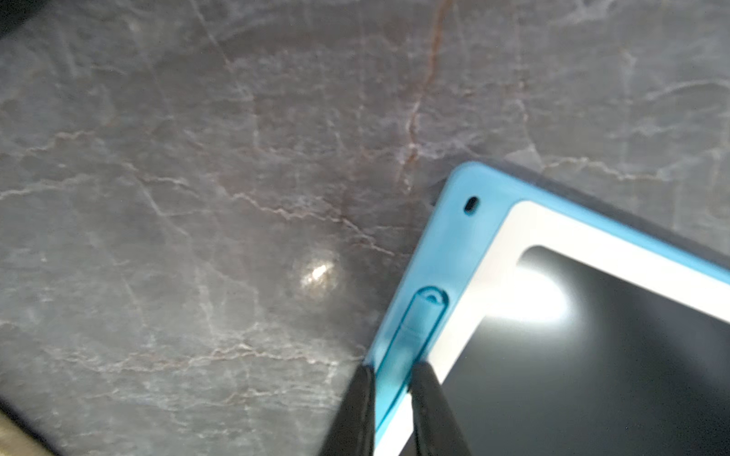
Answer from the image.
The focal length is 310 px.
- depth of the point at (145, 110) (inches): 3.0
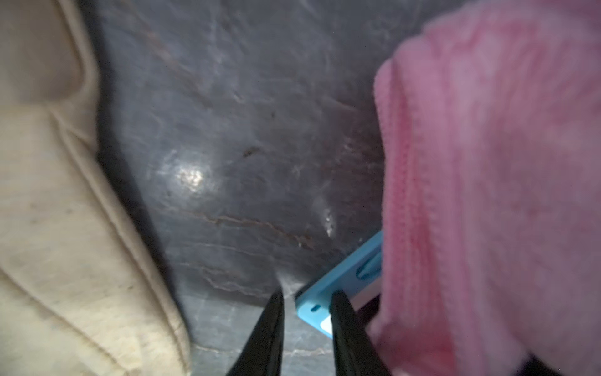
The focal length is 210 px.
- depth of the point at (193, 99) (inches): 2.4
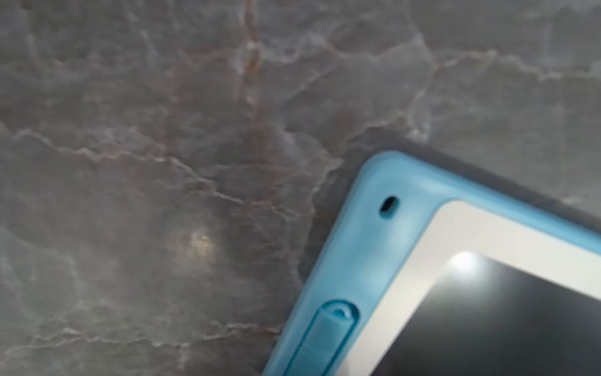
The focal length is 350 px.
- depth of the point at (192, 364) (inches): 3.7
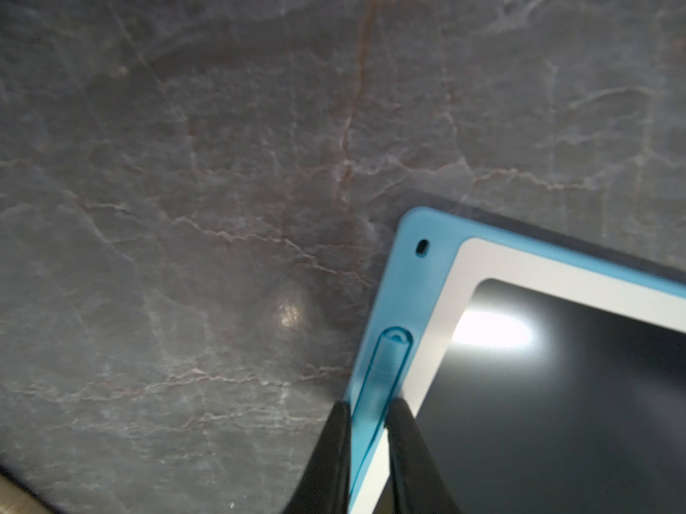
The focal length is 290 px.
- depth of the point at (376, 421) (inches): 3.7
